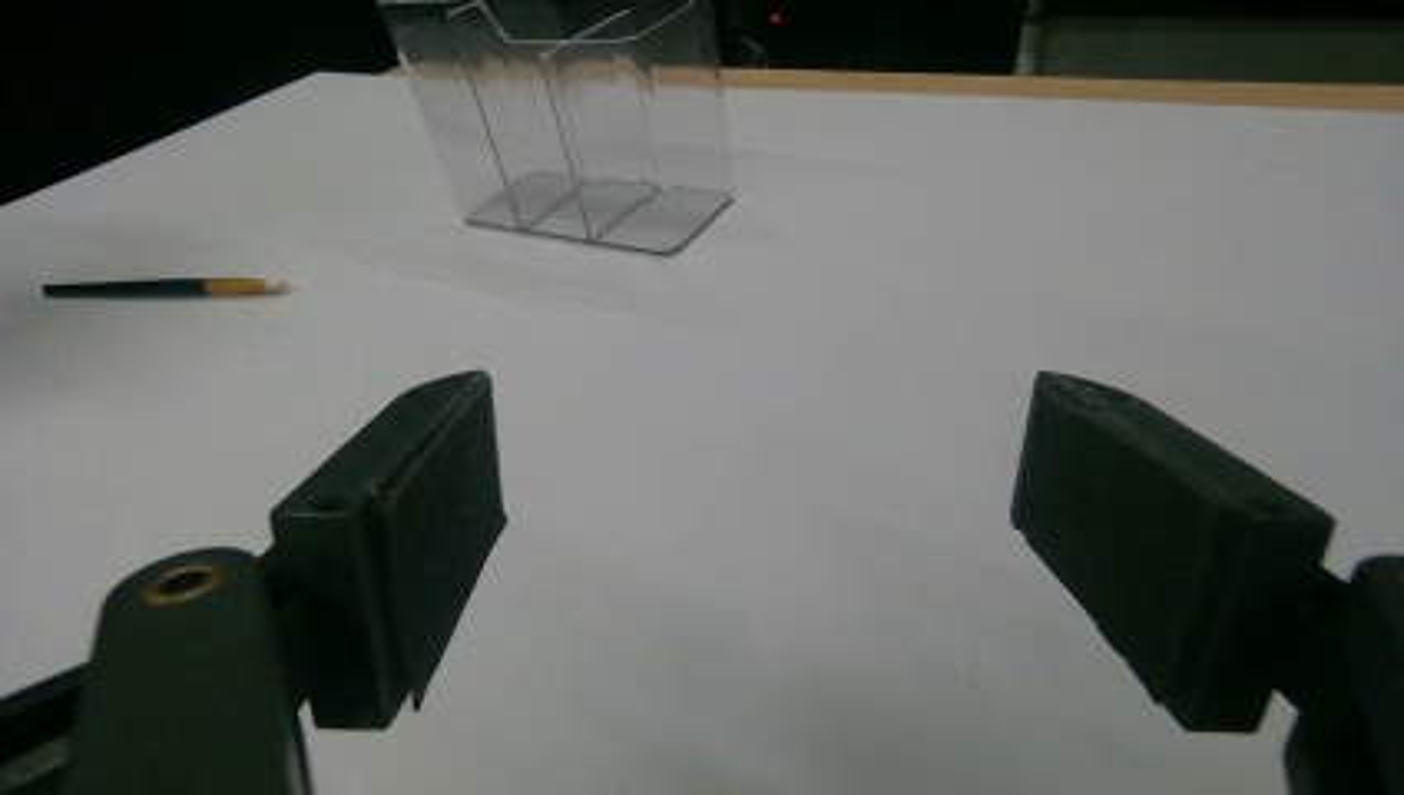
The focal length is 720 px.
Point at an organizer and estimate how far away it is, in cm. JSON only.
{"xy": [567, 91], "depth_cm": 26.7}
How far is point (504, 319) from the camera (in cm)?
28.2
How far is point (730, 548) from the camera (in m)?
0.184
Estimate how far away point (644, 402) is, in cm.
23.2
